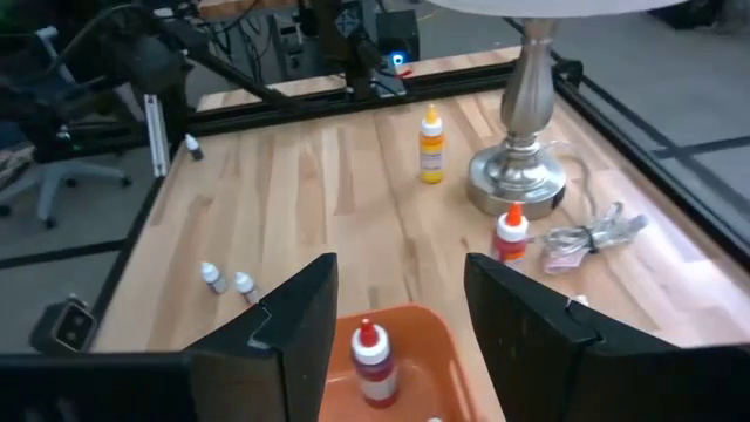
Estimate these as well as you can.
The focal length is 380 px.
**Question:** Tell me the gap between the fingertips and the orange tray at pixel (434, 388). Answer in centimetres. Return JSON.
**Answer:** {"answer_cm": 28.3}

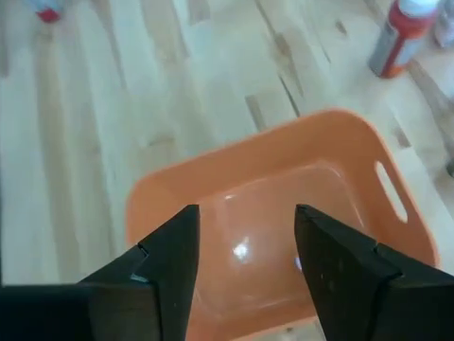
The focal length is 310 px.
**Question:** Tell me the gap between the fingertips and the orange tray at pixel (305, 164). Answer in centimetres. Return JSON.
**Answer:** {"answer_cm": 20.2}

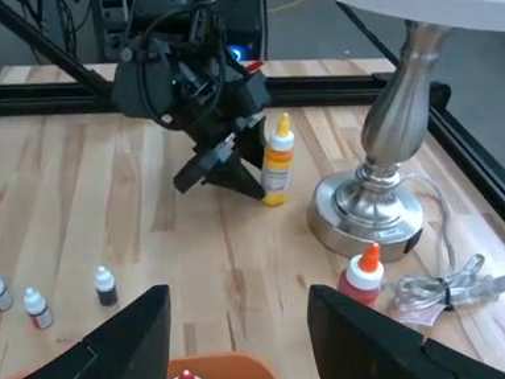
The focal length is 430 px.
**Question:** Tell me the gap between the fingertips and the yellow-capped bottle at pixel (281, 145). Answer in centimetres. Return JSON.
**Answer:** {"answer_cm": 39.9}

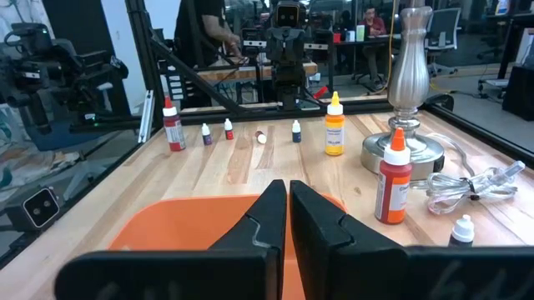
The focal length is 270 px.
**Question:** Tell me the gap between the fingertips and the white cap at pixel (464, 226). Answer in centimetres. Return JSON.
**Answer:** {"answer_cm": 25.1}

